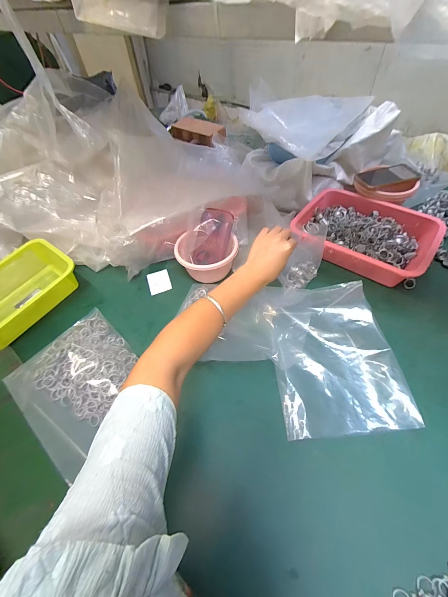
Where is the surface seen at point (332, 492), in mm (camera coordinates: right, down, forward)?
(160, 287, 376)

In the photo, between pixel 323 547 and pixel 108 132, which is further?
pixel 108 132

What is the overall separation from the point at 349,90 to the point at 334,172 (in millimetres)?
1480

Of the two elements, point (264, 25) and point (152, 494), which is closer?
point (152, 494)

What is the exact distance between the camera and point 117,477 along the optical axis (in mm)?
207

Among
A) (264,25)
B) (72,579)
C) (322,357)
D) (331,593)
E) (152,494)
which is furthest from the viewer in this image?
(322,357)

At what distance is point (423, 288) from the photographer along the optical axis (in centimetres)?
57.7

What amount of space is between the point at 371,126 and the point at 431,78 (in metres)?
1.310

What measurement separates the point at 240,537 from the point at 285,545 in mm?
64

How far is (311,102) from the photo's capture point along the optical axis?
30.09 inches

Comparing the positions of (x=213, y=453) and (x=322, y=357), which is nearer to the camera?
(x=213, y=453)

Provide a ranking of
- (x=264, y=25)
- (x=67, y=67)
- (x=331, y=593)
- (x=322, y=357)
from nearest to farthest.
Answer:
(x=264, y=25)
(x=331, y=593)
(x=322, y=357)
(x=67, y=67)

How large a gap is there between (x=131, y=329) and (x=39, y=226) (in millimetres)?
406

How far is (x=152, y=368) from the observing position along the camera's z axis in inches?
11.91

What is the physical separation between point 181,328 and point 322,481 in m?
0.318

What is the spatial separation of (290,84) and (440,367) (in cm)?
218.4

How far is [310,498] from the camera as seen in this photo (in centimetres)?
37.8

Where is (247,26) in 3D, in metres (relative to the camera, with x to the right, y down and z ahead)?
(0.027, -0.311, 0.290)

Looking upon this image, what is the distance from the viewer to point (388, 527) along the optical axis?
0.346 m

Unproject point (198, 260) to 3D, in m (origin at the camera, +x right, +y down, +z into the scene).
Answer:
(-0.065, -0.095, 0.635)

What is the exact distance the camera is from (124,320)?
0.581 m

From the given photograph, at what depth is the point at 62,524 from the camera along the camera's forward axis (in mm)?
178

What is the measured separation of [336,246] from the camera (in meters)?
0.597
